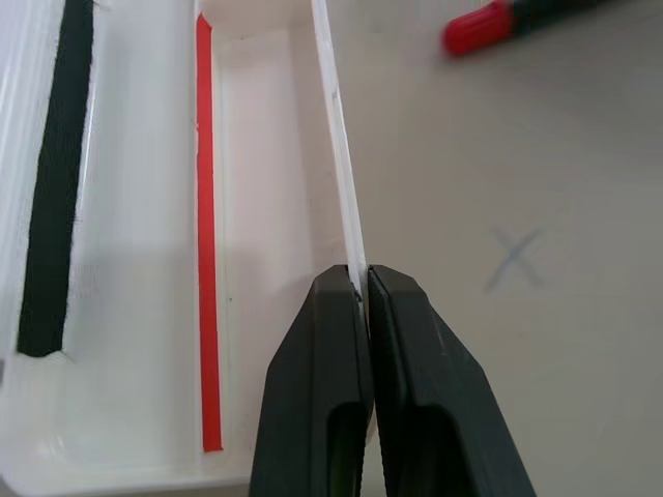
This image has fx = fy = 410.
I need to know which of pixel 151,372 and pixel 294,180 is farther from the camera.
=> Pixel 294,180
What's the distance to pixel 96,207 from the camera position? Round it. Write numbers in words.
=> Thirteen centimetres
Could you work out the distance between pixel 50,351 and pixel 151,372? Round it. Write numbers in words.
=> Three centimetres
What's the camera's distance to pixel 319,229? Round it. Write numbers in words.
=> Thirteen centimetres
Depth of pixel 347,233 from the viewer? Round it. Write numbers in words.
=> Ten centimetres
